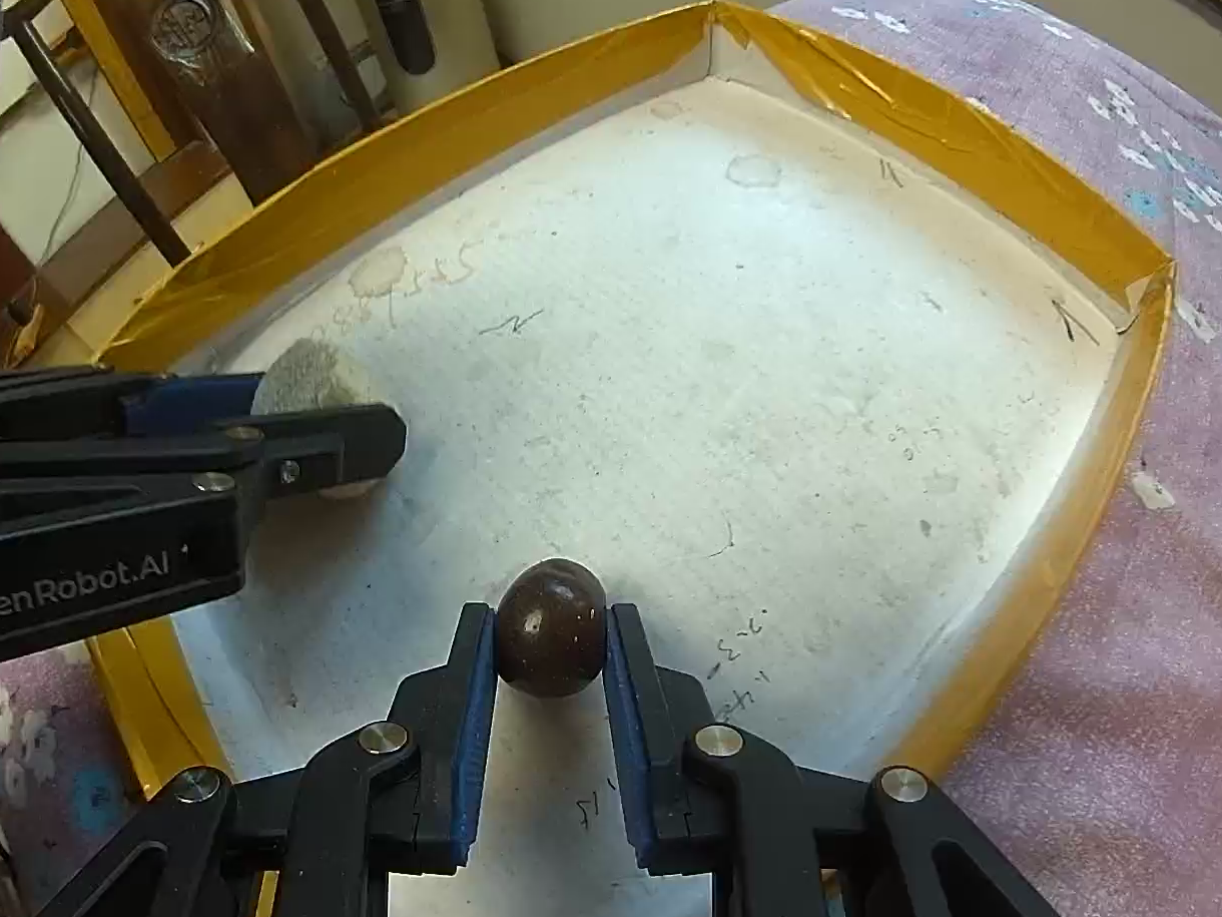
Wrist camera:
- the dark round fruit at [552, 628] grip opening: 2.2 centimeters.
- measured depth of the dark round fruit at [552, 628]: 11.2 centimeters.
